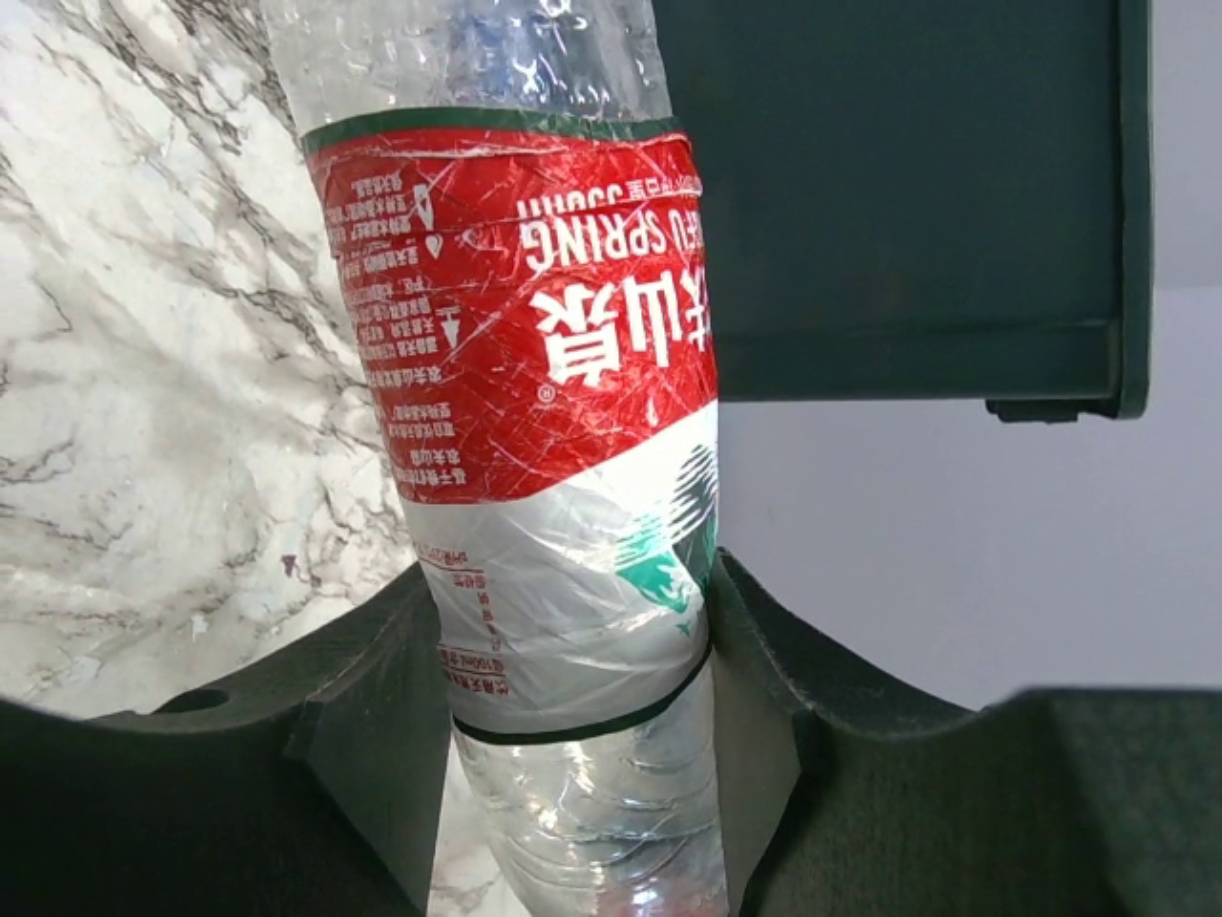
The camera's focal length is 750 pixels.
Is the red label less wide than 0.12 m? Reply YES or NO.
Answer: YES
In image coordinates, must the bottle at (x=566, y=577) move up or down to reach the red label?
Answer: up
